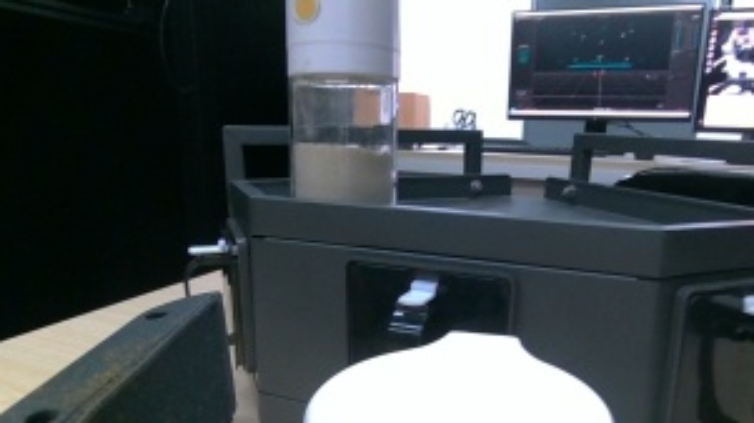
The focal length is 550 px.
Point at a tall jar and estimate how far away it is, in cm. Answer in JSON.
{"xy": [341, 33], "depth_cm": 27.3}
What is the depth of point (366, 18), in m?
0.28
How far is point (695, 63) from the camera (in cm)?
169.2
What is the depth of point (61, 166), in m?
1.33
